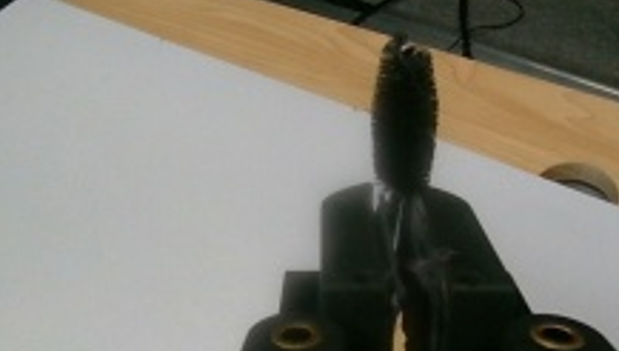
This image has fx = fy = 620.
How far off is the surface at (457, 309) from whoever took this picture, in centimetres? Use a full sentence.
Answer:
From the viewpoint of this photo, the surface at (457, 309) is 8 centimetres away.
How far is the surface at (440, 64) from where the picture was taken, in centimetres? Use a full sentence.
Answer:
The surface at (440, 64) lies at roughly 48 centimetres from the camera.
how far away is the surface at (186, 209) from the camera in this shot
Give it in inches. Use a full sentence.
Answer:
Seen from the camera, the surface at (186, 209) lies at a depth of 16 inches.
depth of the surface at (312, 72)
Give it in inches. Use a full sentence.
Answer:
The surface at (312, 72) lies at roughly 20 inches from the camera.
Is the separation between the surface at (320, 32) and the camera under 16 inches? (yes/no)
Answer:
no
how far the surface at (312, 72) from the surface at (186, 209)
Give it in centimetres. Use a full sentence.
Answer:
As the crow flies, the surface at (312, 72) to the surface at (186, 209) is 16 centimetres.
